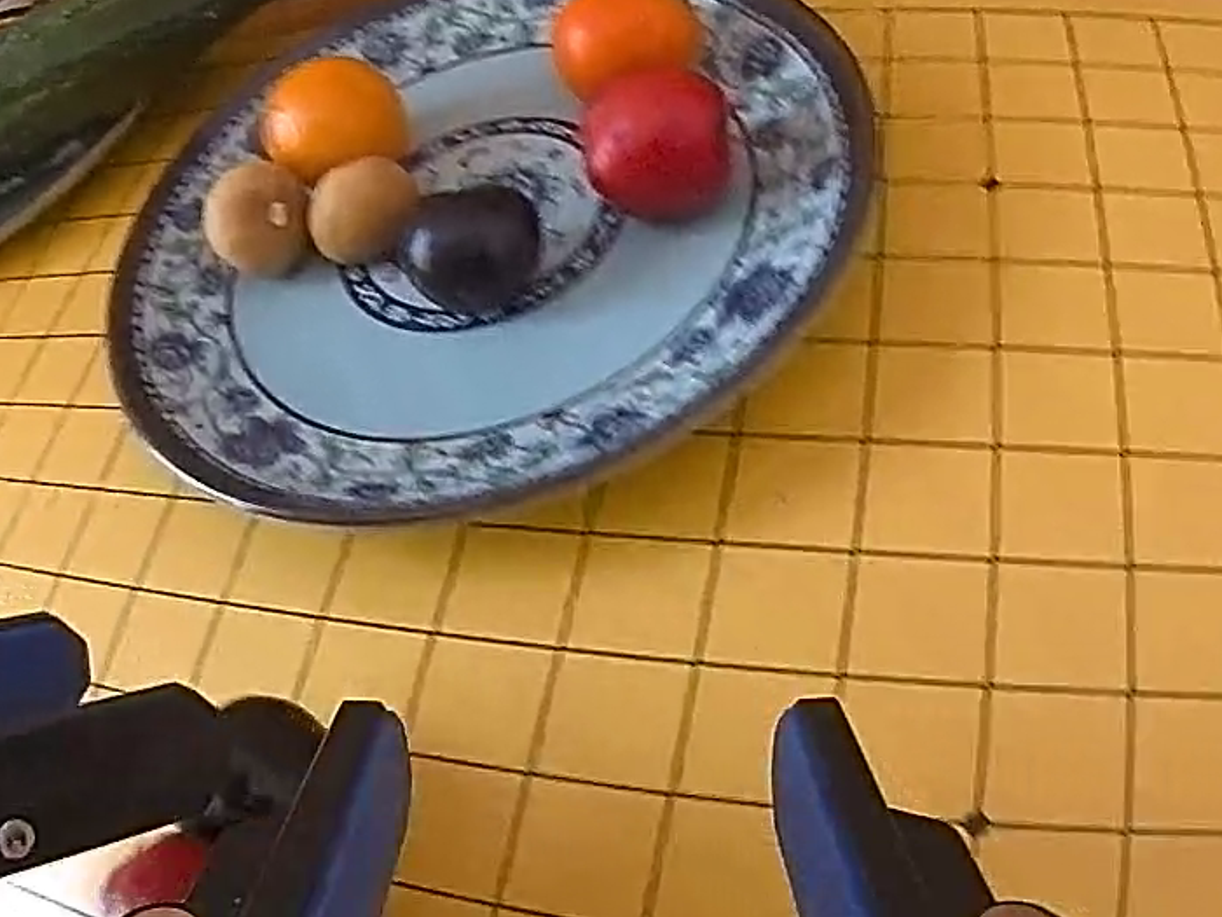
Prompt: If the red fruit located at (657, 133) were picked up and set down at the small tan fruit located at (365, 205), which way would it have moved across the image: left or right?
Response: left

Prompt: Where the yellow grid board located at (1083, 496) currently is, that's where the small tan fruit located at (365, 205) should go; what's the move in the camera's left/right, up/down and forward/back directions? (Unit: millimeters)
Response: right: 134 mm / down: 61 mm / back: 52 mm

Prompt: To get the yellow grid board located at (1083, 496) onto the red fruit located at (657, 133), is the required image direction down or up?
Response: up

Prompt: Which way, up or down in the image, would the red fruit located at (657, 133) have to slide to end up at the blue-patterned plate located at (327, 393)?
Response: down

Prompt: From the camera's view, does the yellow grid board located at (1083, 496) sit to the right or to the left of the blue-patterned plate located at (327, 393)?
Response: right

